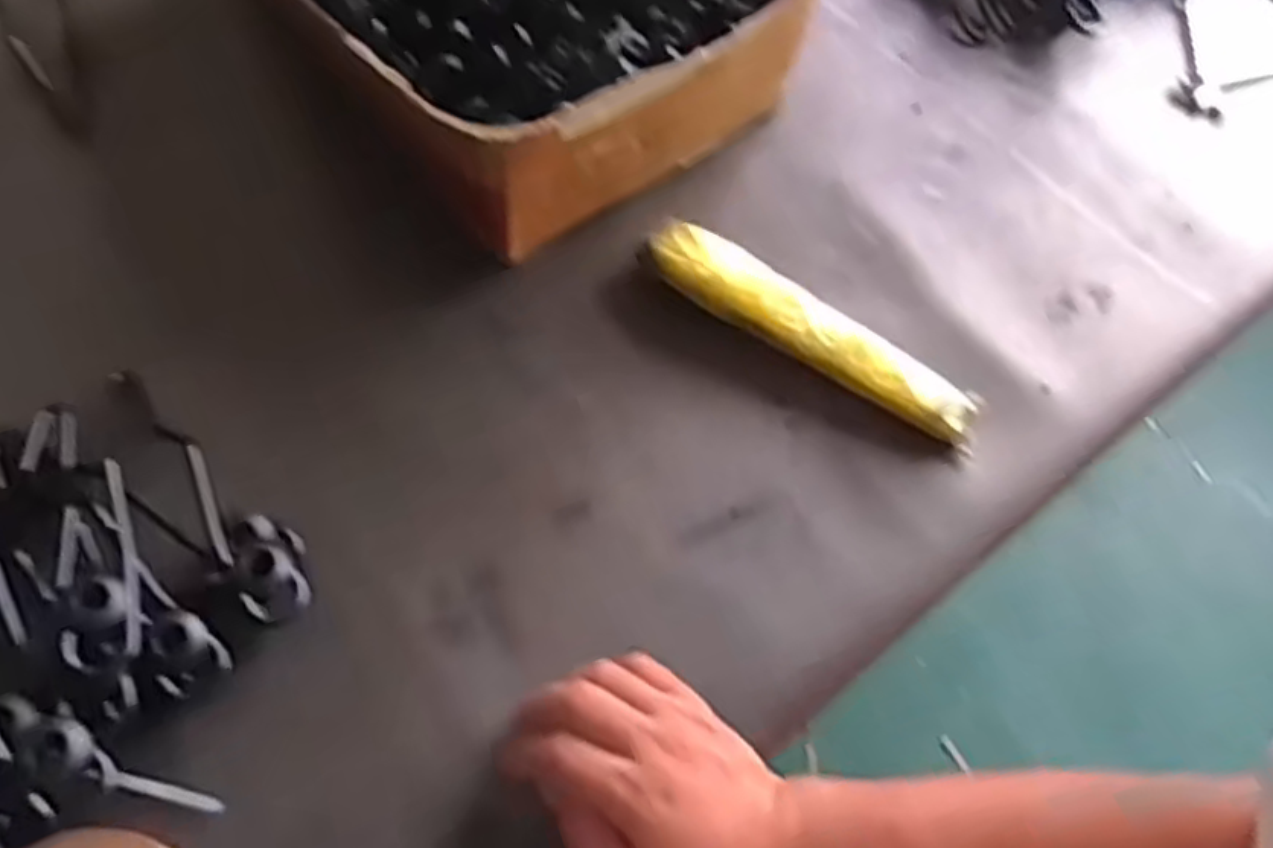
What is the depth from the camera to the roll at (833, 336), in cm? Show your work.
Edge pixels: (653, 233), (969, 437)
Real size parallel to the image plane ≈ 25.4 cm
Size in the image = √((969 − 653)² + (437 − 233)²) = 376 px
Focal length ≈ 920 px
Distance = focal length × real size / size in the image = 920 × 25.4 / 376 = 62.1 cm
